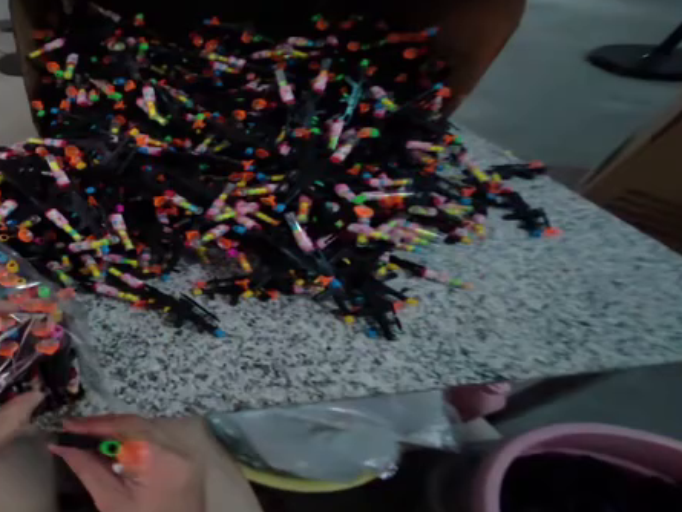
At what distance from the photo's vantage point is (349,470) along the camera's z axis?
2.157 ft

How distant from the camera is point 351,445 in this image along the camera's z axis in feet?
2.225

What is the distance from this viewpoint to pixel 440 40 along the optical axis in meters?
0.706

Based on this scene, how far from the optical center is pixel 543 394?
1.105 m

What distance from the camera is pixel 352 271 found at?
59.7 cm

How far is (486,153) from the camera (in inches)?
36.23

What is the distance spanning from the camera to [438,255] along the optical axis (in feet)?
2.301

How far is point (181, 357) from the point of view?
18.07 inches

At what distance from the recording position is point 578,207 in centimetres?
86.1
